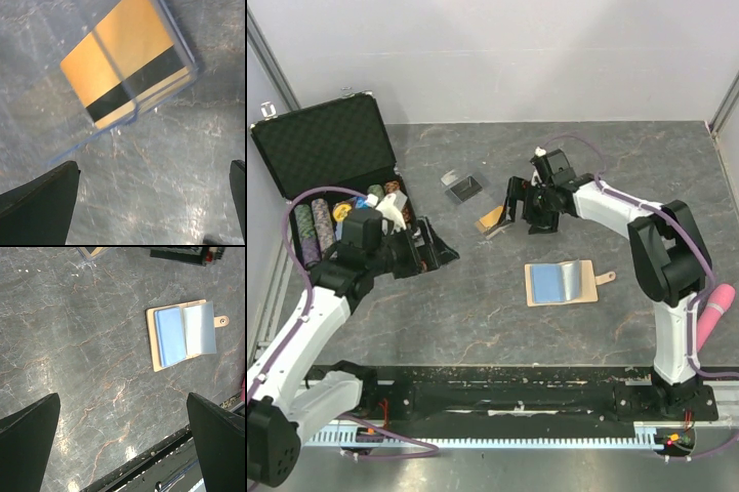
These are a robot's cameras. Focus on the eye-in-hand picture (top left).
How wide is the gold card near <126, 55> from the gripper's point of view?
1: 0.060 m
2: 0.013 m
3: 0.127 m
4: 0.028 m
1
